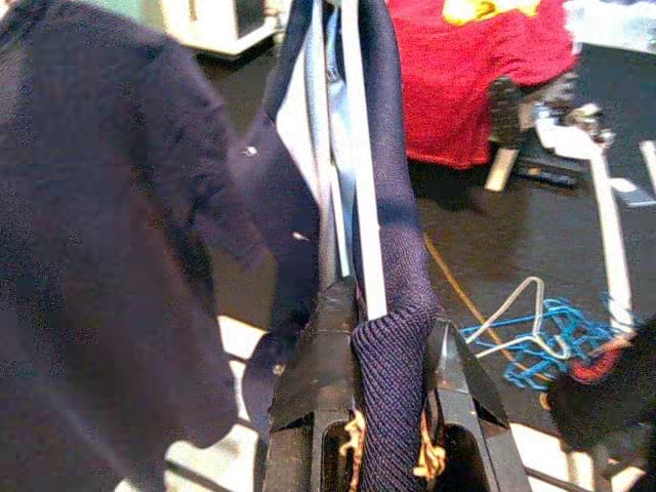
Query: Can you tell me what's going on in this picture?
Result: A black gripper is holding a dark, ribbed piece of fabric, with more dark clothing to the left and a red cloth and some hangers in the background.
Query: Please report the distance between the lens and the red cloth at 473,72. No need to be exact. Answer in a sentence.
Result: Seen from the camera, the red cloth at 473,72 lies at a depth of 1037 millimeters.
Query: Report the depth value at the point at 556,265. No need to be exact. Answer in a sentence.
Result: The camera's distance to the point at 556,265 comes out to 1103 millimeters.
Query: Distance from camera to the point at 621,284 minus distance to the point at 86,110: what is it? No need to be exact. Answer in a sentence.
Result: The front-to-back separation from the point at 86,110 back to the point at 621,284 is 802 millimeters.
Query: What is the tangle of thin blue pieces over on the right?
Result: It looks like a pile of blue clothes hangers.
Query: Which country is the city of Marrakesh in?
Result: Marrakesh is in Morocco.
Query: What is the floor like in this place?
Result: Dark and smooth, with bright patches of light
